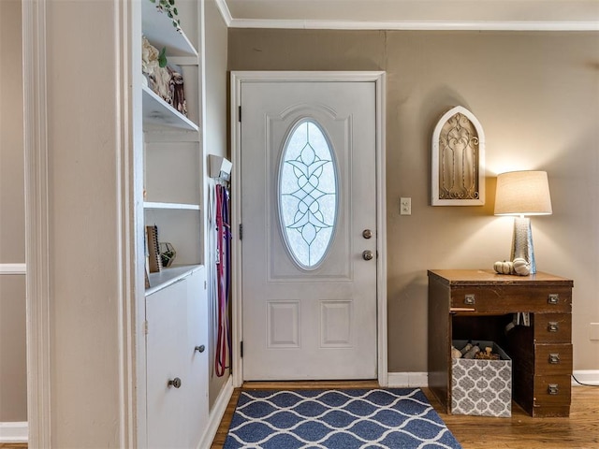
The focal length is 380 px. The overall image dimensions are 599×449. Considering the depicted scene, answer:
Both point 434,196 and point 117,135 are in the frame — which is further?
point 434,196

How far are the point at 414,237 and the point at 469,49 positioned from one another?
4.32 feet

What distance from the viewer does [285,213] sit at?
2592 mm

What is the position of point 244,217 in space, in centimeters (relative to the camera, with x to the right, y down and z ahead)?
(-37, -5, 258)

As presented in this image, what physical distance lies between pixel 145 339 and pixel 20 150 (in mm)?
1497

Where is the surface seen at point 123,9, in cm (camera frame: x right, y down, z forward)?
(-45, -55, 98)

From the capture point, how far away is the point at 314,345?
2.61 metres

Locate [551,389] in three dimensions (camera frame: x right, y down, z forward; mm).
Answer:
(1421, 930, 2160)

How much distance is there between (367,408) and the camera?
226 centimetres

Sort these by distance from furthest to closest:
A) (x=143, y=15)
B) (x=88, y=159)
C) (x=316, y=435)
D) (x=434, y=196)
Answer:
1. (x=434, y=196)
2. (x=316, y=435)
3. (x=143, y=15)
4. (x=88, y=159)

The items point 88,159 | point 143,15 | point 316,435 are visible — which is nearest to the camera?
point 88,159

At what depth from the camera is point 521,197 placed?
2.31 meters

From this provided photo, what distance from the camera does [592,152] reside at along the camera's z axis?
260 centimetres

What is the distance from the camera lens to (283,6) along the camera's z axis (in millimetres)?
2365

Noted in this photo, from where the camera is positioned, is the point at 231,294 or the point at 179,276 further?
the point at 231,294

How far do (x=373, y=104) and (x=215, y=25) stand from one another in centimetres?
110

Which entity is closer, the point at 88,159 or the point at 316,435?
the point at 88,159

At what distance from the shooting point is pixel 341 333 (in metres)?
2.61

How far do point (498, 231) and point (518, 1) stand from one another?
1421 millimetres

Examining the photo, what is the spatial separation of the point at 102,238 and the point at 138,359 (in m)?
0.34

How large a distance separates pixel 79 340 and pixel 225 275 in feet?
4.47

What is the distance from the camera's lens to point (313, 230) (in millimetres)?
2598

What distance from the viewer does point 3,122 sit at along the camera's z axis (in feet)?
6.49
